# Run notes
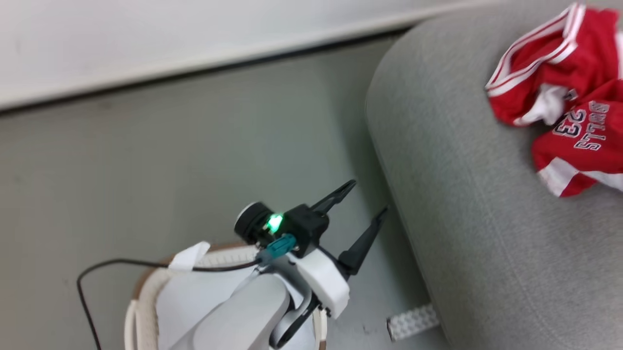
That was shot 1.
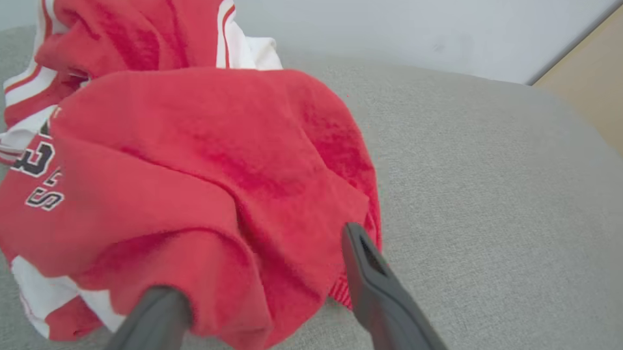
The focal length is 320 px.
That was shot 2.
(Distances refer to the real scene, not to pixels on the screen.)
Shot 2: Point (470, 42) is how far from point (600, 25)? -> Around 28.7 centimeters.
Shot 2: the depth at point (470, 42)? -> Estimated at 70.5 centimeters.
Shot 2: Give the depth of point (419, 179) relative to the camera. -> Close to 29.1 centimeters.
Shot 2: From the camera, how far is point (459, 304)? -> It's about 21.7 centimeters away.
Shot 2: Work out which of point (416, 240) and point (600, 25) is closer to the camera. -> Going with point (416, 240).
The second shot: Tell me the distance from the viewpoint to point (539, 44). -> It's roughly 73.3 centimeters from the lens.
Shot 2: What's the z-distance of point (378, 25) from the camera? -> Point (378, 25) sits about 64.5 centimeters away.
